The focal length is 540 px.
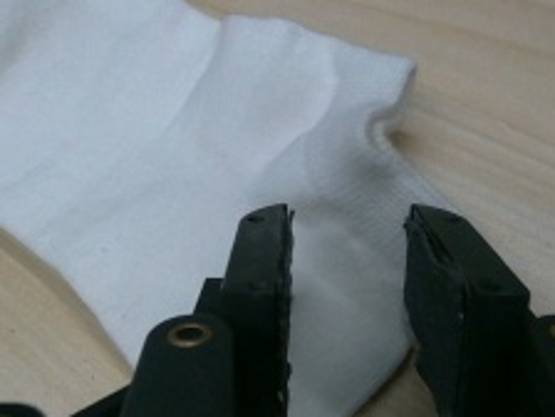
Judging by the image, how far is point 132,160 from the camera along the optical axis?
0.132 metres

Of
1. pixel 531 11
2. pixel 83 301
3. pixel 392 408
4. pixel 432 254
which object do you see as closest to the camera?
pixel 432 254

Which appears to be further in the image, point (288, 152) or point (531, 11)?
point (531, 11)

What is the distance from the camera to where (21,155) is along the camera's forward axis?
144mm

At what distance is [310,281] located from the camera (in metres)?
0.099

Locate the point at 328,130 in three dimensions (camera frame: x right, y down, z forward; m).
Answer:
(0.010, -0.015, 0.106)

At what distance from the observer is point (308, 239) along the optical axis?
10.3cm

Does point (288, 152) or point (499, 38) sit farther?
point (499, 38)

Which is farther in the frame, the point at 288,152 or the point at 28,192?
the point at 28,192

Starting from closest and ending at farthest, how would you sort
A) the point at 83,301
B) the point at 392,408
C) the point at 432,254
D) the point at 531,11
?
the point at 432,254, the point at 392,408, the point at 83,301, the point at 531,11

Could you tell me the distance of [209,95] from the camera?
13.0 centimetres

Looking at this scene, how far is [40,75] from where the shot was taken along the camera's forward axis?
0.156 metres

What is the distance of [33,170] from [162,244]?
0.167ft

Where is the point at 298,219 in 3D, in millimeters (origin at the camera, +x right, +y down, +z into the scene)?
(4, 2, 105)

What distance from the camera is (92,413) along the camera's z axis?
0.064m

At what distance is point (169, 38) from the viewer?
14.9cm

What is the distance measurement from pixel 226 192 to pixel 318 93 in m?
0.029

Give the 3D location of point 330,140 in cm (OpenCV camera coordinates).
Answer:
(1.0, -1.3, 10.4)

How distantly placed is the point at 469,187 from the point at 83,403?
0.099m

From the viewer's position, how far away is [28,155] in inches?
5.64

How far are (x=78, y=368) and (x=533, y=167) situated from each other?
115mm

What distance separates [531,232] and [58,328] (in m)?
0.112

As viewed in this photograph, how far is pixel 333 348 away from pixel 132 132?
0.252 feet
